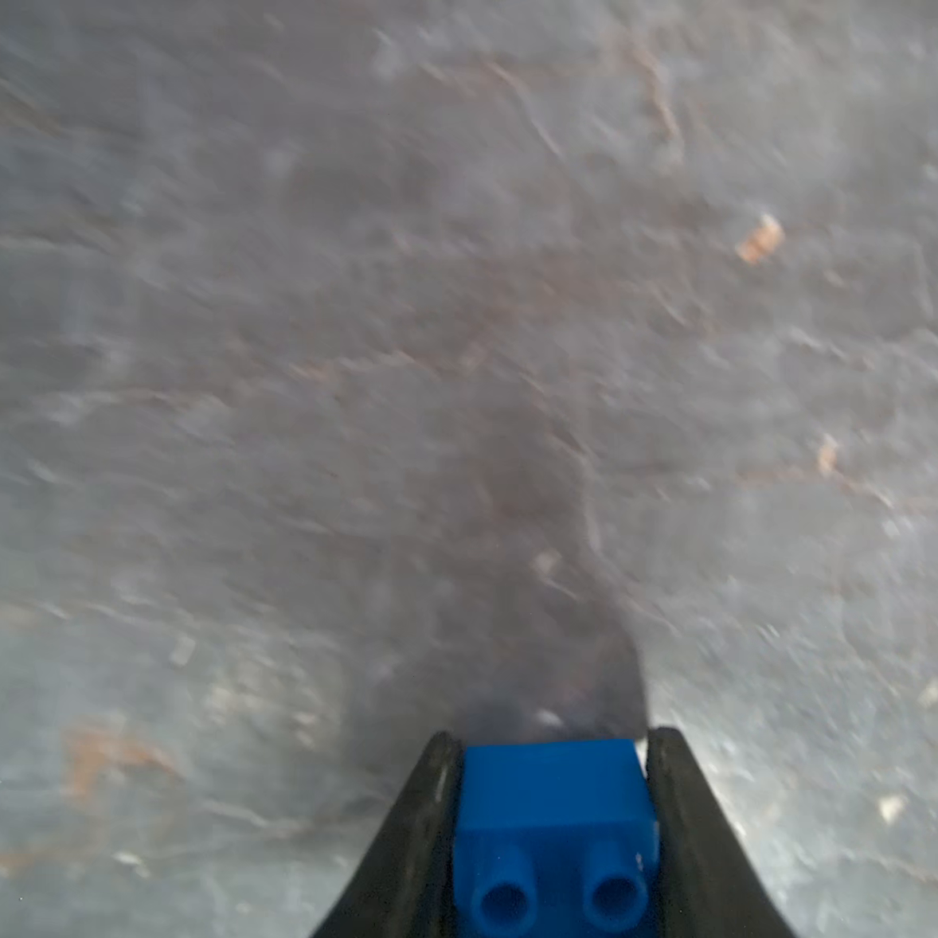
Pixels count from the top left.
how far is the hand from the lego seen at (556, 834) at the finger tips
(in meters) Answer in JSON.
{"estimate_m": 0.020}
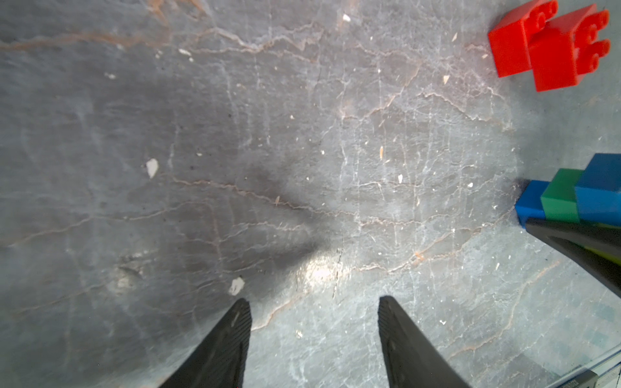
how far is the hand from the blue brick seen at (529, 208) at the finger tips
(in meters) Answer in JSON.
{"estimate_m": 0.213}
